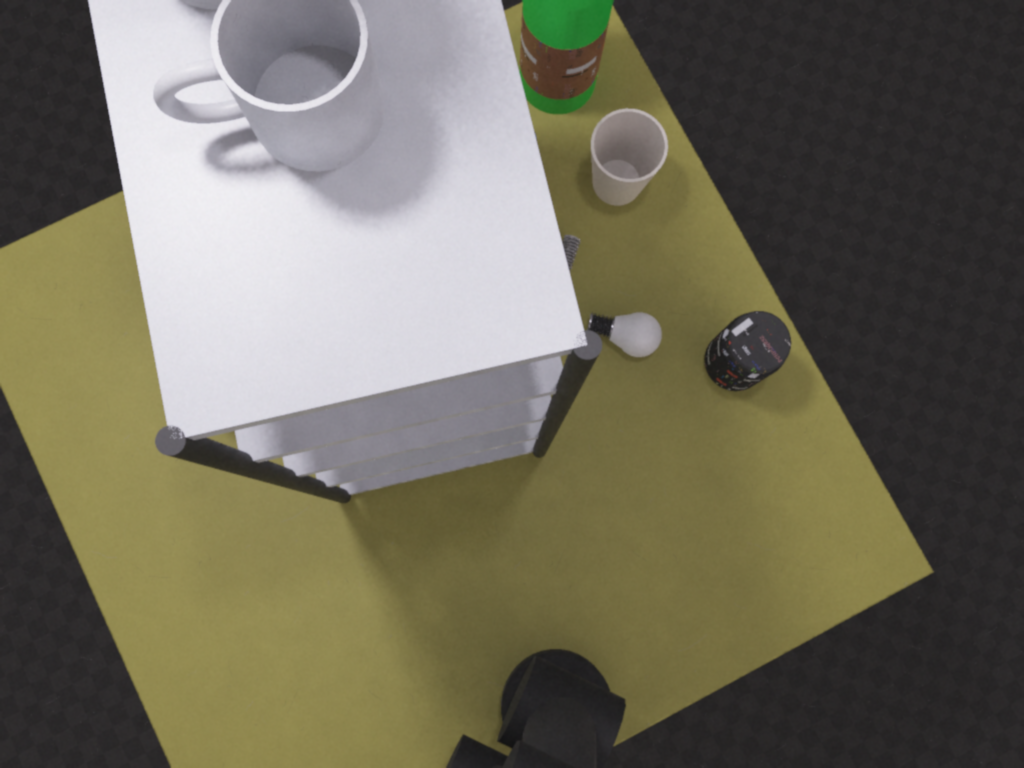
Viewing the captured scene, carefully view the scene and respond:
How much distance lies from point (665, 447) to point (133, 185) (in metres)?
0.704

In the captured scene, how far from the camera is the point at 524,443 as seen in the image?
1.096 metres

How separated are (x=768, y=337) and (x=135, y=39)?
0.665 m

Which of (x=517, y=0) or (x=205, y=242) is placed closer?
(x=205, y=242)

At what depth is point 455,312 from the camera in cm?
52.6

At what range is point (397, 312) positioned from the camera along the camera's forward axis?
0.525 metres

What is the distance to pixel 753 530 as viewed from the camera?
3.609ft

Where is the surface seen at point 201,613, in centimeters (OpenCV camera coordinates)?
(-32.5, 24.0, 107.8)

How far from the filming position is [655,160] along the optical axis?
1087mm

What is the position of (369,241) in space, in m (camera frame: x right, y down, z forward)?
(-0.073, -0.073, 0.531)

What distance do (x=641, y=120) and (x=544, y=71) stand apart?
0.371 feet

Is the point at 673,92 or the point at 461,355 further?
the point at 673,92

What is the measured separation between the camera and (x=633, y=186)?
1.067m

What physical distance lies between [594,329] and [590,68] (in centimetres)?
27.3

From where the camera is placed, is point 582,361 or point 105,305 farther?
point 105,305

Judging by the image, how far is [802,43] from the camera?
6.283ft

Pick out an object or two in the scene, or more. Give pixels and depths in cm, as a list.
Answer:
- bulb (629, 332): 108.7 cm
- mug (288, 72): 54.0 cm

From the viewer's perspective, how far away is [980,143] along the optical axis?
1.890 metres
